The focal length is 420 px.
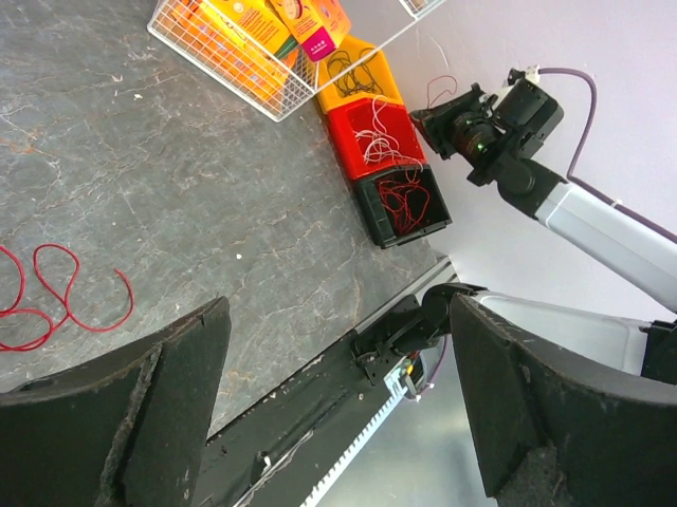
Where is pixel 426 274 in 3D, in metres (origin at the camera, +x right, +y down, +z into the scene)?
(0.157, 0.038, 0.796)

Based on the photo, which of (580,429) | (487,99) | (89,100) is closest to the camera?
(580,429)

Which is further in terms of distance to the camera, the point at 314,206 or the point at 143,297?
the point at 314,206

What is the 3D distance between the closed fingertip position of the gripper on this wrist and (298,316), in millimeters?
373

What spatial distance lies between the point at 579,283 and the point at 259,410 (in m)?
0.63

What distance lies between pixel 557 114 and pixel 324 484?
51.0 cm

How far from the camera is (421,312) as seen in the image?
0.57 metres

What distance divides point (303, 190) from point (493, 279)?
1.535 feet

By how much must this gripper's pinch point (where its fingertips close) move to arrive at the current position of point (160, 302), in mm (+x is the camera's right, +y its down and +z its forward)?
(-171, 26, 239)

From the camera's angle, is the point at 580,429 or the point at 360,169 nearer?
the point at 580,429

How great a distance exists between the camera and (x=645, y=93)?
25.16 inches

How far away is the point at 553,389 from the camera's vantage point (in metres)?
0.07

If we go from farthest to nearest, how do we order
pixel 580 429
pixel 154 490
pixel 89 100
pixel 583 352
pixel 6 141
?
pixel 583 352 → pixel 89 100 → pixel 6 141 → pixel 154 490 → pixel 580 429

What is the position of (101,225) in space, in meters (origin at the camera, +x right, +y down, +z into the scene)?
(-0.220, -0.026, 0.370)

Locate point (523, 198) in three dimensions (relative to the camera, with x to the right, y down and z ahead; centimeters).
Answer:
(21.2, -6.7, 49.2)

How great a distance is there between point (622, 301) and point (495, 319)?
2.533 feet

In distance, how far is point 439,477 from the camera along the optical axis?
0.61m

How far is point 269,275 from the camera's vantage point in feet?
1.64

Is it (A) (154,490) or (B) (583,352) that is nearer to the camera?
(A) (154,490)

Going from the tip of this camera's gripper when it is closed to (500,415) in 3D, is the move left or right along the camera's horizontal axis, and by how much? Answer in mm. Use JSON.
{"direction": "right", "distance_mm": 40}

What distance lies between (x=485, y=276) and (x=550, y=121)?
41.9cm

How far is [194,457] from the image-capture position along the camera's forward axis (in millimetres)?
113

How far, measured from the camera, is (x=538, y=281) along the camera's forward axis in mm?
805

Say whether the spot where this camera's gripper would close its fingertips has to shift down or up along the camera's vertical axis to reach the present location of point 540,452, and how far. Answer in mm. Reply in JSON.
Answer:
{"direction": "down", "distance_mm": 20}

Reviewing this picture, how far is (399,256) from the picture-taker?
0.74 metres

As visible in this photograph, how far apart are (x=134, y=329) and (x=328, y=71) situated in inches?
19.63

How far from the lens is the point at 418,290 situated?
2.464ft
